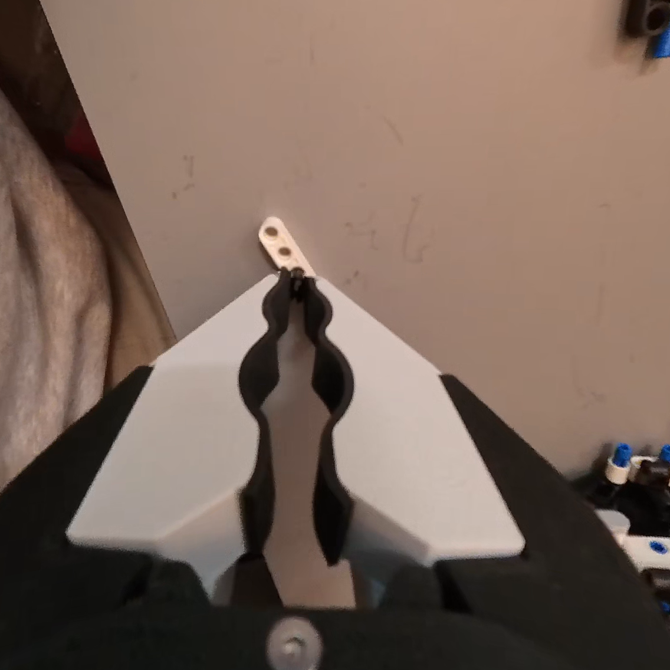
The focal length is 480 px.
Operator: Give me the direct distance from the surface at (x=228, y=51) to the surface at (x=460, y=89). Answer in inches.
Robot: ~2.7 in
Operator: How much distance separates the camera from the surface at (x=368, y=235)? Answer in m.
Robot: ~0.160 m
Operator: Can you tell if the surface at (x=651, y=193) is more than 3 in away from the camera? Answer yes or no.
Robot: yes
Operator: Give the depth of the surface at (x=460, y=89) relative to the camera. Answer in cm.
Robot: ~14.0 cm
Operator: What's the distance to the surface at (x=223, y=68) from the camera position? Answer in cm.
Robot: ~13.4 cm
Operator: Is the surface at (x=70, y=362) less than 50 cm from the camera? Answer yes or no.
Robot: yes
